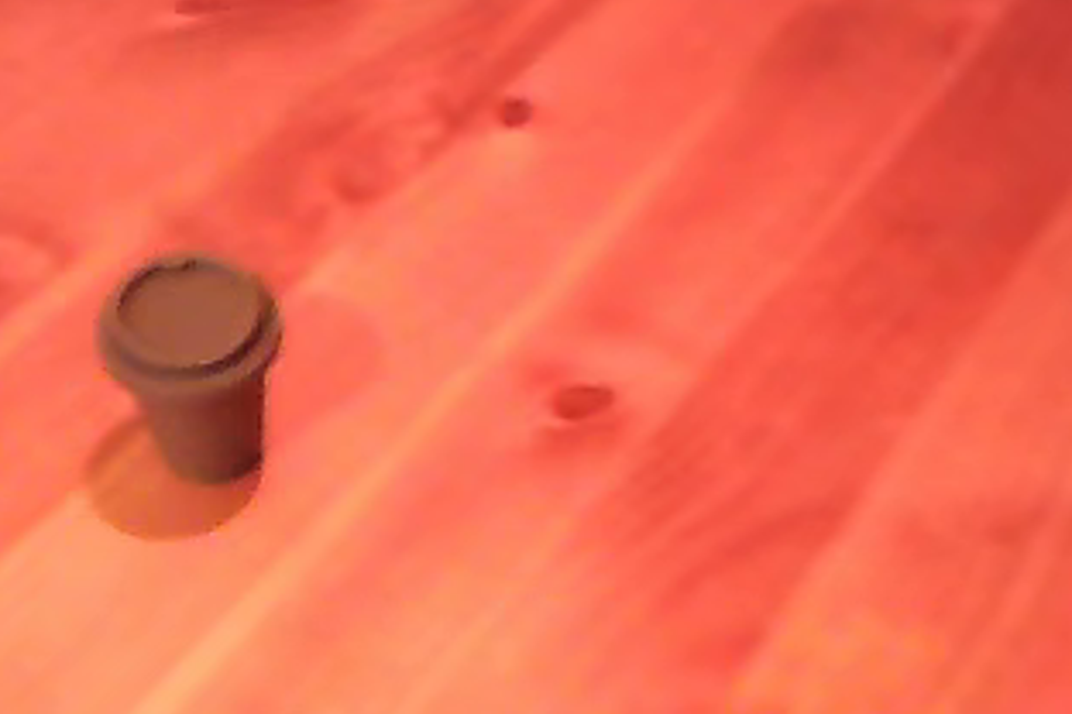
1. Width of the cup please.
~0.032 meters
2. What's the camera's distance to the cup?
~0.301 meters
